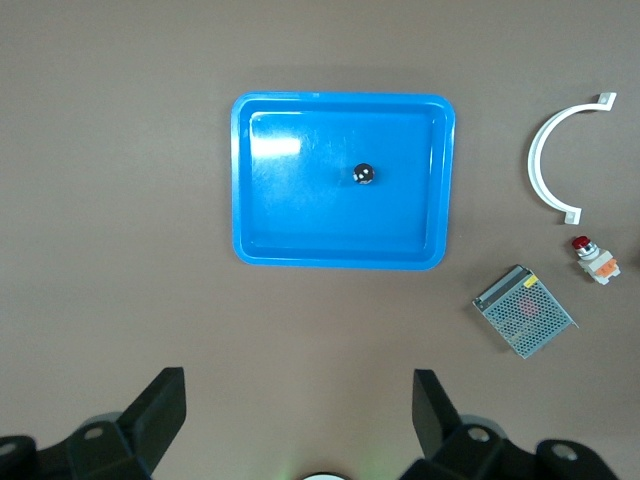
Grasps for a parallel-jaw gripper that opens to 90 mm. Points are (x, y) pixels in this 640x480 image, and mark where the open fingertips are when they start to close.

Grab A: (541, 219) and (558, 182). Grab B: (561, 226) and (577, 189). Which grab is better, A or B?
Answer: A

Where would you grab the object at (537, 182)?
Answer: [[520, 150], [542, 154]]

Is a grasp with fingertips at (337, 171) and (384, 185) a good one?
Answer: Yes

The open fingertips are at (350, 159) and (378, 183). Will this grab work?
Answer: Yes

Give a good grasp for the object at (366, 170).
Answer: [[346, 173], [378, 173]]

